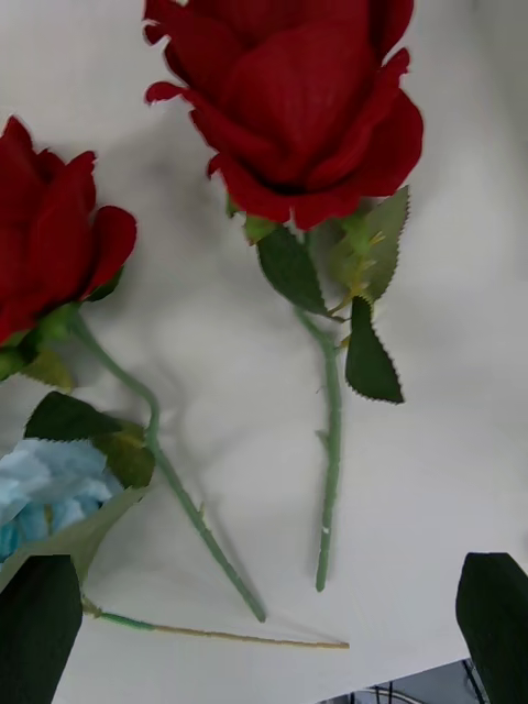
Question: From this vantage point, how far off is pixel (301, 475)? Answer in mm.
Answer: It's about 247 millimeters away.

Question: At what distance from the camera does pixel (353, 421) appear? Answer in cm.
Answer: Maybe 23.1 centimeters.

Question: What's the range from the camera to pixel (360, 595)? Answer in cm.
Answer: Around 28.5 centimeters.

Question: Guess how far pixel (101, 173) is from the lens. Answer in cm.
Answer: 18.7 centimeters, roughly.

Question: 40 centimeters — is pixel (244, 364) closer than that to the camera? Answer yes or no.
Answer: yes

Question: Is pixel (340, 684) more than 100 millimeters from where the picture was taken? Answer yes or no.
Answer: yes

